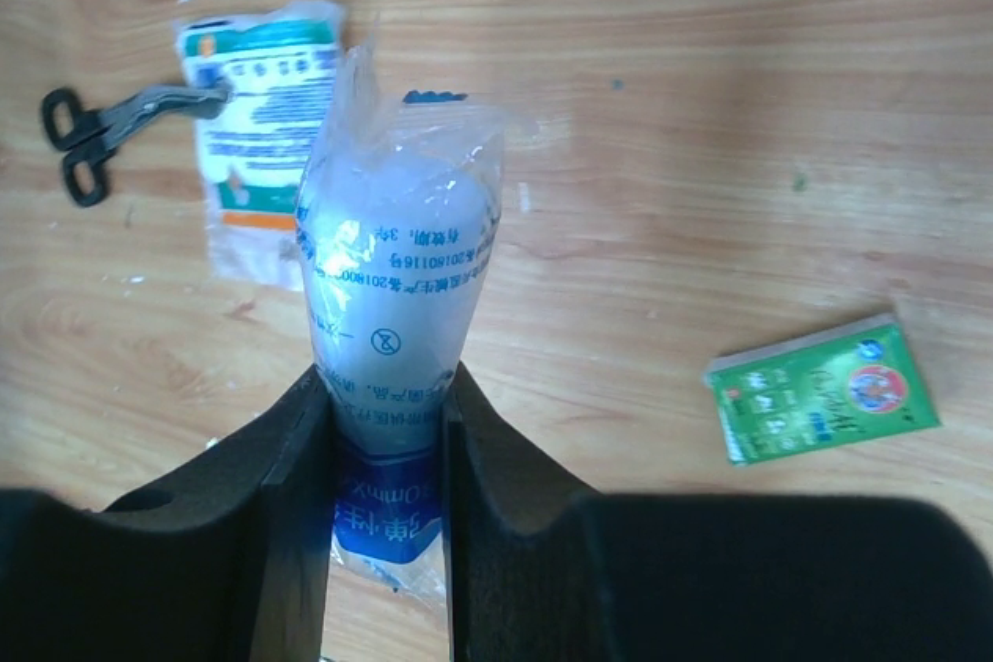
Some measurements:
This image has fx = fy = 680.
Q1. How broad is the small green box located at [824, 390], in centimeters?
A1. 3.5 centimeters

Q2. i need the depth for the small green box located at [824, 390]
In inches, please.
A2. 8.2 inches

